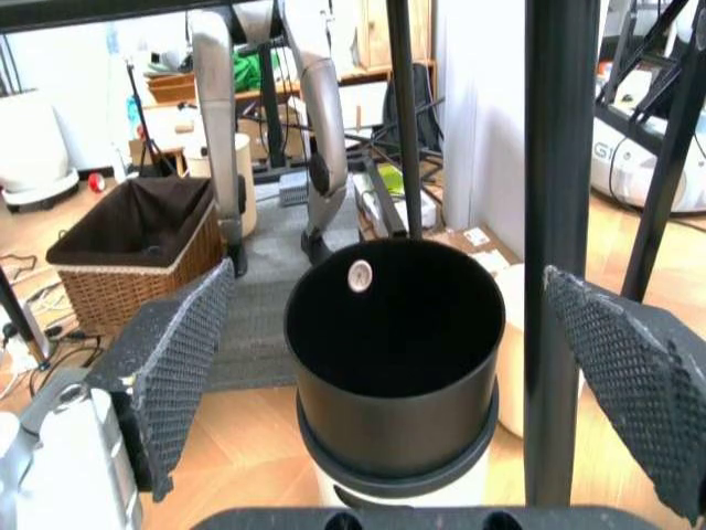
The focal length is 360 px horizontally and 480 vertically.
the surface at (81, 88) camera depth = 2.32 m
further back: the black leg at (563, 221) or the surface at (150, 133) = The surface at (150, 133)
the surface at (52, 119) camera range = 2.20 m
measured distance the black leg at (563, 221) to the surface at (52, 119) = 2.85 m
